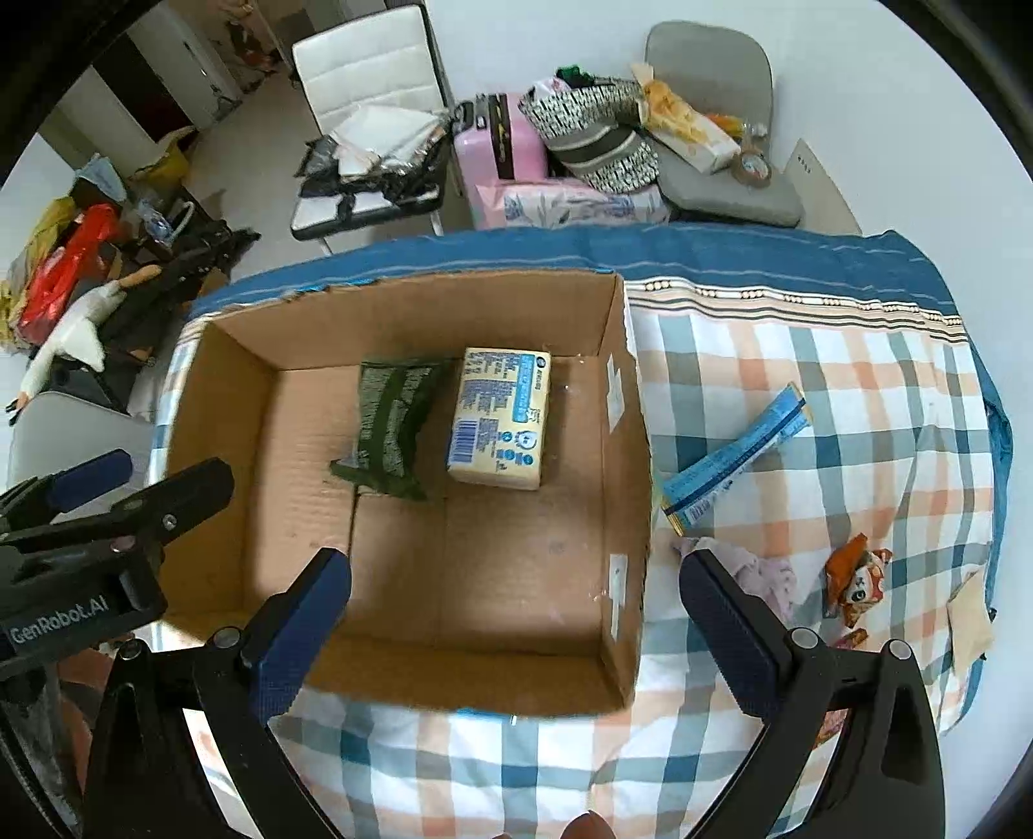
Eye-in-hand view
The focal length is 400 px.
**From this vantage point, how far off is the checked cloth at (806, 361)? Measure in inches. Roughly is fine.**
12

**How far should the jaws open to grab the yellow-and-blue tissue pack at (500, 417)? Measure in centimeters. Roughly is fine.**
6

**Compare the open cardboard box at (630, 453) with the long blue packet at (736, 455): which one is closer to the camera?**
open cardboard box

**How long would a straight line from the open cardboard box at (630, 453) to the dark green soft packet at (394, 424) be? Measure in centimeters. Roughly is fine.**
16

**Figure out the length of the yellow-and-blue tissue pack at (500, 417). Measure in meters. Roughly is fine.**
0.09

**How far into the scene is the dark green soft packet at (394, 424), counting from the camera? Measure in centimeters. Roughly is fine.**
27

